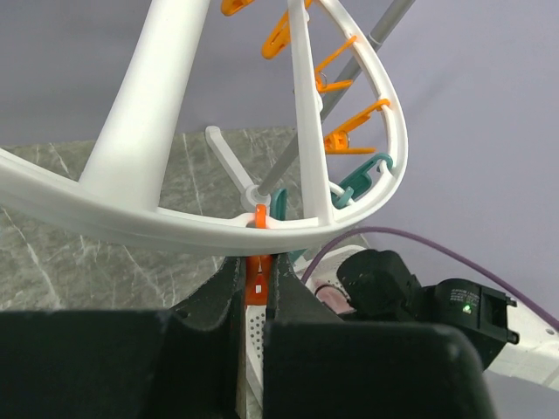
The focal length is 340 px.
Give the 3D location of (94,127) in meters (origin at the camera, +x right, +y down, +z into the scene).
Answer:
(-0.310, -0.142, 0.573)

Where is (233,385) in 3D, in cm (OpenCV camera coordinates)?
(-0.8, 3.2, 6.2)

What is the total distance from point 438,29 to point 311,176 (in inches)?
26.97

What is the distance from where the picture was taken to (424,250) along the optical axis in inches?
31.01

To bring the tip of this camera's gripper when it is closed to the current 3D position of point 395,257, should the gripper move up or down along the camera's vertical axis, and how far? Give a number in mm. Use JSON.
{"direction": "down", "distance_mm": 32}

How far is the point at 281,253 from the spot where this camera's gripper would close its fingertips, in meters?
0.023

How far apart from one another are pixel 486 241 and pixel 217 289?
2.441 feet

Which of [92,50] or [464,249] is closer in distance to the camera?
[92,50]

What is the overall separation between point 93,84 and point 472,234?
748 millimetres

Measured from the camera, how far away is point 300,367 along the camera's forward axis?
30mm

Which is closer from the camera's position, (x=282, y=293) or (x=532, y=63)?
(x=282, y=293)

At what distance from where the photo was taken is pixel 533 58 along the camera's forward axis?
22.74 inches

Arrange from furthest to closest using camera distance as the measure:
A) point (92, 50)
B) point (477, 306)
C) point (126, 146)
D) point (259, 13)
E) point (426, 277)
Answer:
point (426, 277)
point (259, 13)
point (92, 50)
point (477, 306)
point (126, 146)

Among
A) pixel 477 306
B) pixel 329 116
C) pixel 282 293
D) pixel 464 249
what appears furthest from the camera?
pixel 329 116

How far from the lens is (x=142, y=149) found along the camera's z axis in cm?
11.7

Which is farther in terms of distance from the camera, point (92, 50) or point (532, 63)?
point (532, 63)

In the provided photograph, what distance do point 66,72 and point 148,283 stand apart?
320 mm

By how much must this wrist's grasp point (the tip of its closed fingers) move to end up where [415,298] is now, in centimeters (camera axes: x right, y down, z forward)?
(15.7, 7.8, 22.5)

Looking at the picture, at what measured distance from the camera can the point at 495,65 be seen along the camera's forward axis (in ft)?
2.024

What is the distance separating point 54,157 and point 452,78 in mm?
737

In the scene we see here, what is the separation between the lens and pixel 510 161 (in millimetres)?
632

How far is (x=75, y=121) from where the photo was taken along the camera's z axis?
21.36 inches

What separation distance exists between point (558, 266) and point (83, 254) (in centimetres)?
79.9

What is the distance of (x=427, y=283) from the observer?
31.44 inches

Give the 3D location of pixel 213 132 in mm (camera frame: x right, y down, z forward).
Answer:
(-137, -169, 725)

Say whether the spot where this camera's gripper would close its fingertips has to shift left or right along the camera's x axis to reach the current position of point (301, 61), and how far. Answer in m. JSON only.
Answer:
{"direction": "right", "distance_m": 0.020}

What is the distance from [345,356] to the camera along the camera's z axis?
3.1cm
